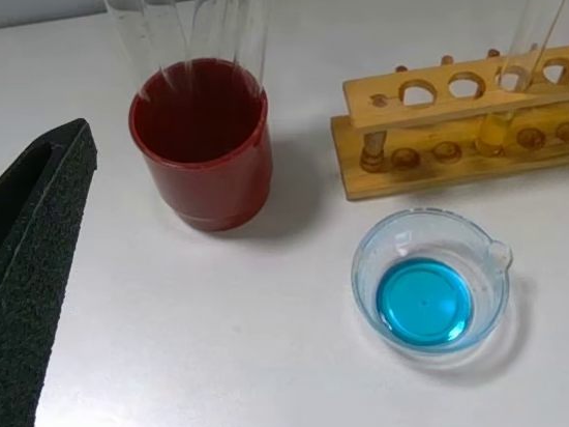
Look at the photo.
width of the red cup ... 0.077 meters
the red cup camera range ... 0.443 meters
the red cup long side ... 0.111 meters
